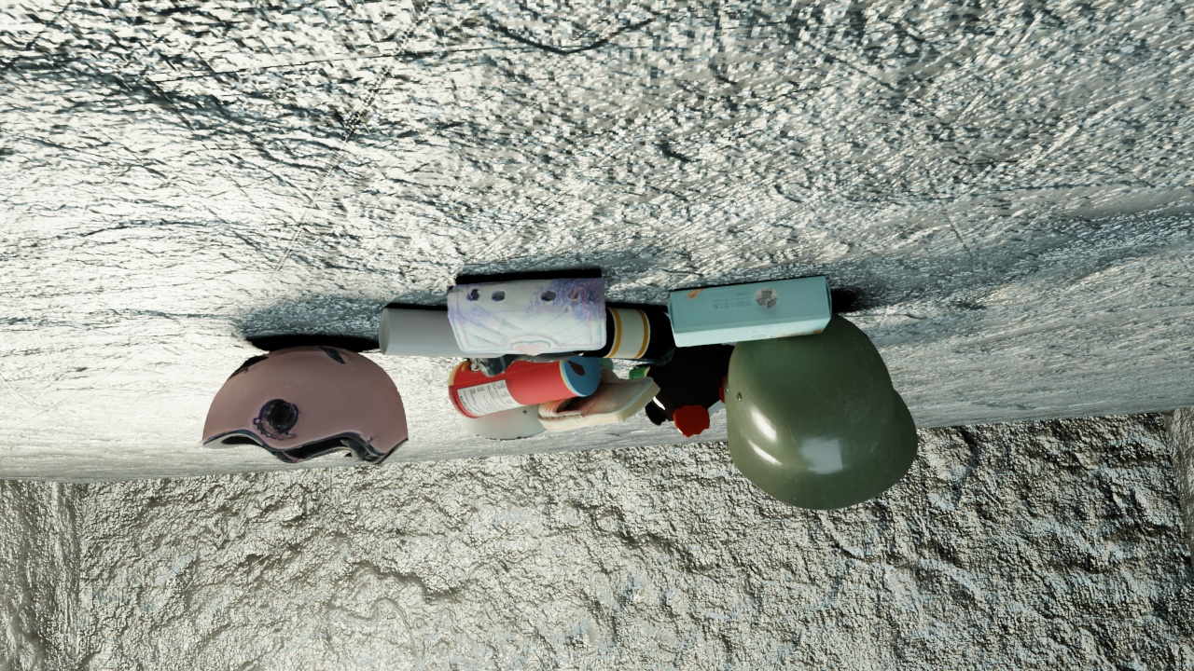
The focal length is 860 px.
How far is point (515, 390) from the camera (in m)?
1.159
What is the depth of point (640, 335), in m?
0.989
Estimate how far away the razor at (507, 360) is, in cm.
107.0
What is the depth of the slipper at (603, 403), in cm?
120.6
